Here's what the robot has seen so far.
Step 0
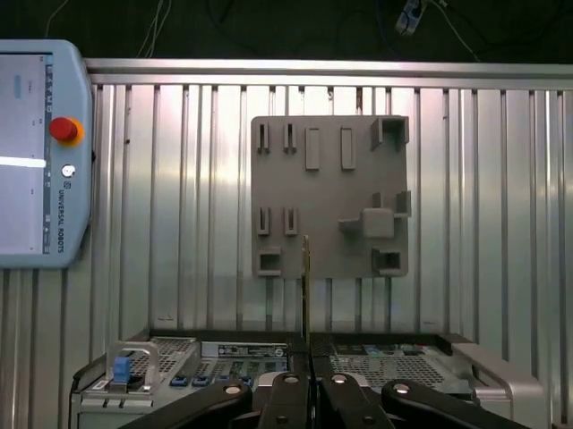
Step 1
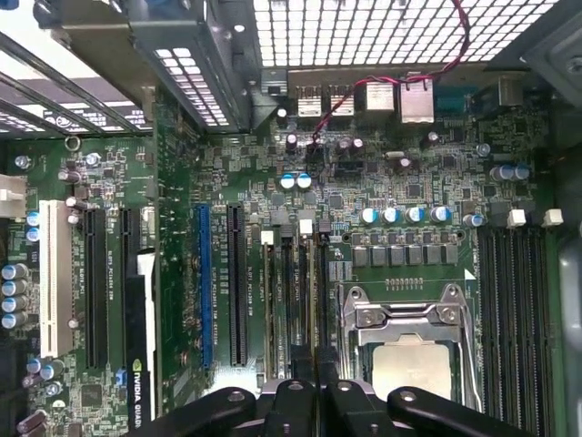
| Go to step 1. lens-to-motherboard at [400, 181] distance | 21 cm |
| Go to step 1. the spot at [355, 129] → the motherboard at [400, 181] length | 4 cm |
